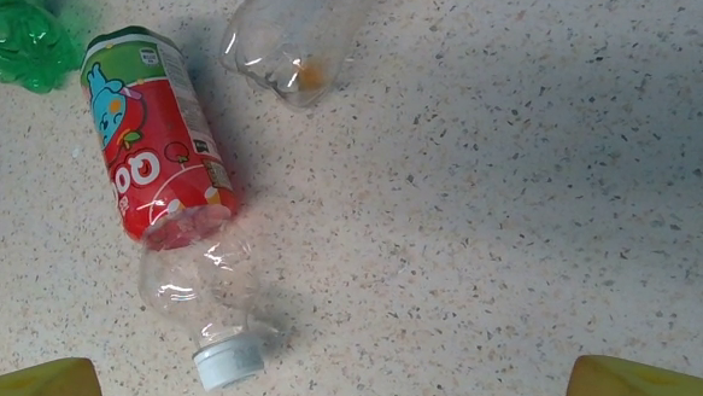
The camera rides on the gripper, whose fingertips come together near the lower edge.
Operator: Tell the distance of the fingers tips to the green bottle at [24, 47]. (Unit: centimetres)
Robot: roughly 35.7 cm
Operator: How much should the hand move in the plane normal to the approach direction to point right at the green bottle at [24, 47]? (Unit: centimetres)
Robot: 21.8 cm to the left / 2.6 cm up
